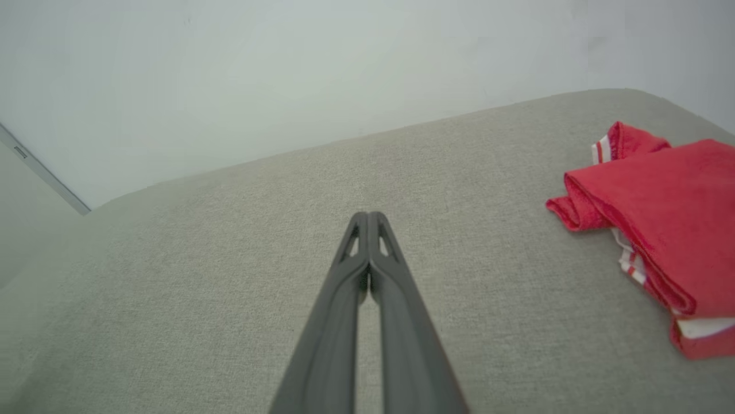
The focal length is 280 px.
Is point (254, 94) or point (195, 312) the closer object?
point (195, 312)

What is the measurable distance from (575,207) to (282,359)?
255 mm

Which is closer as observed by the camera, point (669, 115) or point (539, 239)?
point (539, 239)

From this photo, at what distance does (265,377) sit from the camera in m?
0.204

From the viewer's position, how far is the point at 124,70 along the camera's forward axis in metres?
0.614

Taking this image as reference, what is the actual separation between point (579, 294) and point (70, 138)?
1.159m

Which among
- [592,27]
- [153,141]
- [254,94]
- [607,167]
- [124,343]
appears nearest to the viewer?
[607,167]

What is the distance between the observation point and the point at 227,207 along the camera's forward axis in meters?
0.394

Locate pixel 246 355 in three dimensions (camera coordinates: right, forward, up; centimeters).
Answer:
(-9.5, 21.9, -11.9)

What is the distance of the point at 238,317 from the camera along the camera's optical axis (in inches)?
9.67

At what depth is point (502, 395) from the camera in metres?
0.161

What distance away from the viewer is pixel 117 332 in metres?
0.272

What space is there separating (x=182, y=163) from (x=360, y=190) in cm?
65.3

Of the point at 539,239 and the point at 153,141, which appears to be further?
the point at 153,141

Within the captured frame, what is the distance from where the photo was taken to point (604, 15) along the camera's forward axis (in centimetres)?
47.0

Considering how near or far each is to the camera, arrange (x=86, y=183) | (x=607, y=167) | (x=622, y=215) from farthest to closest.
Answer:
(x=86, y=183) → (x=607, y=167) → (x=622, y=215)

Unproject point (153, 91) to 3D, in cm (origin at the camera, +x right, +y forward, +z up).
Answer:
(-49.8, 63.9, 26.6)

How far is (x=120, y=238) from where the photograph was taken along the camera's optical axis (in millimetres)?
416

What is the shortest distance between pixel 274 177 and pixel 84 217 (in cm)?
48.5

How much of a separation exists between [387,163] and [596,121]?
25.7 centimetres

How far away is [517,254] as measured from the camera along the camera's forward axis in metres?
0.220

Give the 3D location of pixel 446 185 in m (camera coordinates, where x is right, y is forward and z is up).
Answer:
(0.087, 0.302, 0.021)

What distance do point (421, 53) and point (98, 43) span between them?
0.700 meters
